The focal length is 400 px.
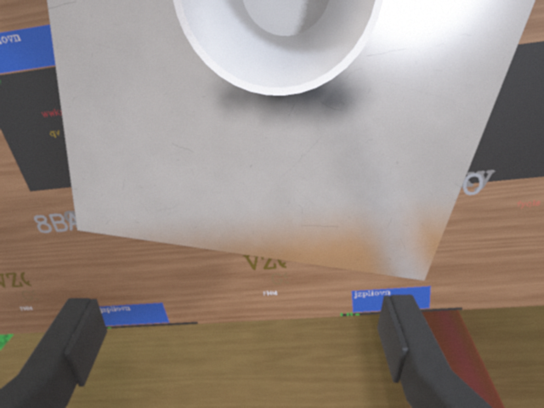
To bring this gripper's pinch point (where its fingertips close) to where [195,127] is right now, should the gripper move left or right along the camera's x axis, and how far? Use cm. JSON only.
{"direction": "left", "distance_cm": 4.0}

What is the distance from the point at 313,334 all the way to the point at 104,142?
506mm

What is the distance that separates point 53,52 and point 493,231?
318 mm

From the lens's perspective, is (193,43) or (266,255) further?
(266,255)

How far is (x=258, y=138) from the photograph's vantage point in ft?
0.863

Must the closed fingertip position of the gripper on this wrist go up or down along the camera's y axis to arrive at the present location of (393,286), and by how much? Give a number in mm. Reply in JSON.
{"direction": "down", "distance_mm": 27}

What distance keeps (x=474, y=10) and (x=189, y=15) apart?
160 mm

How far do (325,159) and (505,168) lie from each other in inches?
4.66

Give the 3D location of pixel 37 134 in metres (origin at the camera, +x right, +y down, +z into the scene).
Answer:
(-0.162, -0.048, 0.275)

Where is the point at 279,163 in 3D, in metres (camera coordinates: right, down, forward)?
(0.005, -0.027, 0.270)

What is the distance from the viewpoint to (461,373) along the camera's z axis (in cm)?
44.0

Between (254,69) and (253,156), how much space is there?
97mm

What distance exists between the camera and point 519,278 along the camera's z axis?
30.3 centimetres

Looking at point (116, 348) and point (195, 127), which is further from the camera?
point (116, 348)

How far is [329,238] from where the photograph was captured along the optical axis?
29.6 cm

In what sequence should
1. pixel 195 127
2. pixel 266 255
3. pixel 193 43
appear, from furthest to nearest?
pixel 266 255
pixel 195 127
pixel 193 43

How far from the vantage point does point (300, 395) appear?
569 millimetres

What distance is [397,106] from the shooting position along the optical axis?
24.6 cm

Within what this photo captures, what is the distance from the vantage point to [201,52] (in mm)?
158

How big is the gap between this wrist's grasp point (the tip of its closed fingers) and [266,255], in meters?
0.166

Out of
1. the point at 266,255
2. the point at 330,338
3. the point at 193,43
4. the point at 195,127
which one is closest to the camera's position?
the point at 193,43

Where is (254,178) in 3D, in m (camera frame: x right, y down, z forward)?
(-0.012, -0.017, 0.277)

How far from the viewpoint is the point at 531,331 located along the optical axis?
60.9cm

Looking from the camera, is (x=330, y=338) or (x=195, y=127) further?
(x=330, y=338)

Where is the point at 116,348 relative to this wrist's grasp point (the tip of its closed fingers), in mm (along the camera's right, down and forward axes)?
(-263, 215, 561)

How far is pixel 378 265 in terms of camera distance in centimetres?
30.4

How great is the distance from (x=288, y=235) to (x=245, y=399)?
38.5cm
